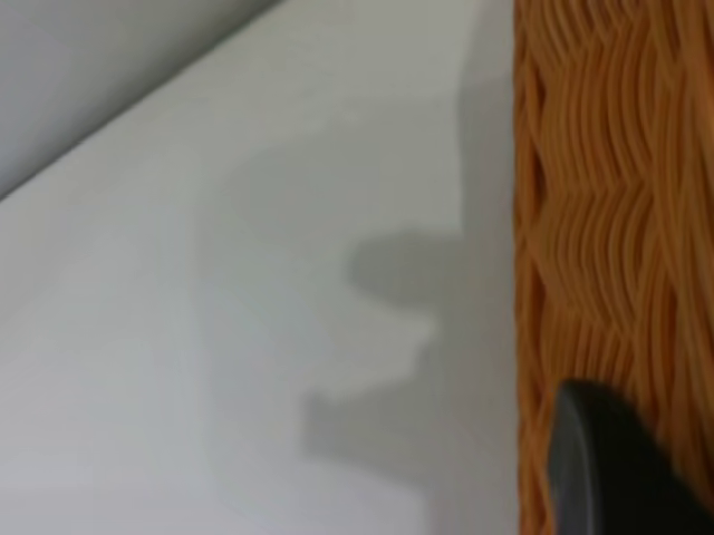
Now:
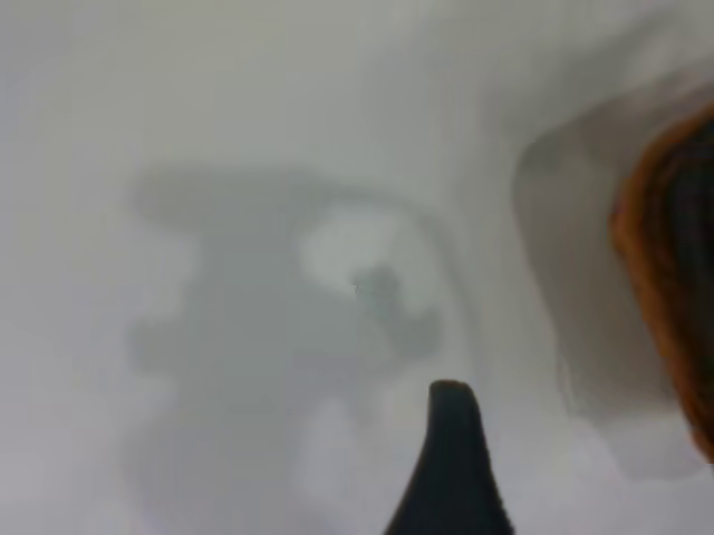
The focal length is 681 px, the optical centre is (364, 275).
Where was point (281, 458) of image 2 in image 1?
out of view
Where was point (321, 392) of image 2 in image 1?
out of view
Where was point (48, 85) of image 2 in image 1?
[192, 281]
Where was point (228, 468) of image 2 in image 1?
out of view
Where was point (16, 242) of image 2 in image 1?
[156, 457]
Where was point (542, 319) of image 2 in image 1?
out of view
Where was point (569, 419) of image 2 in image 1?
out of view
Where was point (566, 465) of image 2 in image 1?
out of view
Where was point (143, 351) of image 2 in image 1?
out of view
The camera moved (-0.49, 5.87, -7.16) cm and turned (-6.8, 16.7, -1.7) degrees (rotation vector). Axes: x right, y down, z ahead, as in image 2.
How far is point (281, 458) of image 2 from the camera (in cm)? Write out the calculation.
Same point in image 1: out of view, so can't triangulate
Depth ≈ 37.0 cm
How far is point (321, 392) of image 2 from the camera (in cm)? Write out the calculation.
Same point in image 1: out of view, so can't triangulate
Depth ≈ 37.0 cm
